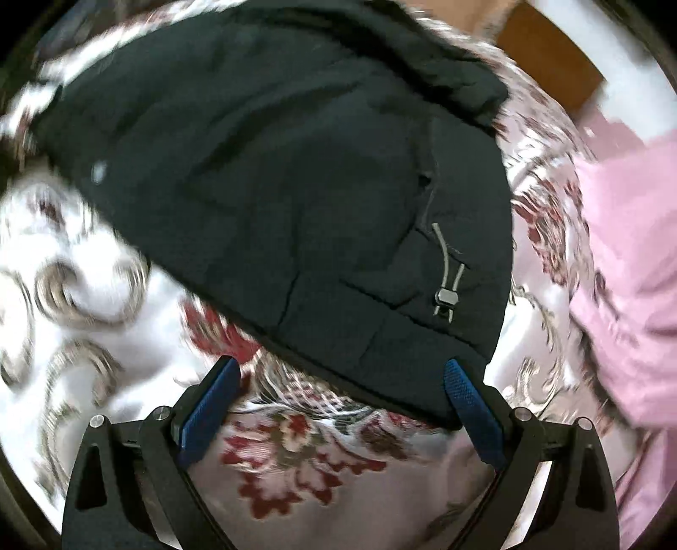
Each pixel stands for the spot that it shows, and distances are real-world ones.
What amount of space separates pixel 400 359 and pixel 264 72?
0.797 ft

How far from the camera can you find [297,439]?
108 millimetres

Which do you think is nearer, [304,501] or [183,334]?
[304,501]

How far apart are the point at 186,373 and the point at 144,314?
39 mm

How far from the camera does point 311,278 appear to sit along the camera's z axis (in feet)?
0.41

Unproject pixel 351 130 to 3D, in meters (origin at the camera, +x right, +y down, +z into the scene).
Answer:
(0.008, -0.098, 0.144)

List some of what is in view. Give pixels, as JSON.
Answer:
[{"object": "wooden headboard", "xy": [546, 51]}]

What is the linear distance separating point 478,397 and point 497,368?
0.09 metres

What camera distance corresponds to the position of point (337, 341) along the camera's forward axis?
0.12 m

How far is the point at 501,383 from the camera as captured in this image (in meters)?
0.14

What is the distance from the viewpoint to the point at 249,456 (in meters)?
0.10

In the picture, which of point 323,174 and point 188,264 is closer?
point 188,264

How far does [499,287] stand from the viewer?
0.15 m

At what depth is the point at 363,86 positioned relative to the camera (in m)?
0.18

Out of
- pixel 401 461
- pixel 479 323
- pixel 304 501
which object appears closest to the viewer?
pixel 304 501

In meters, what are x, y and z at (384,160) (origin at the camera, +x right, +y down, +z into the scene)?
(0.027, -0.077, 0.145)

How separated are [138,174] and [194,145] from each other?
0.04 m

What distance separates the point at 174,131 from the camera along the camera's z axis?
0.12m
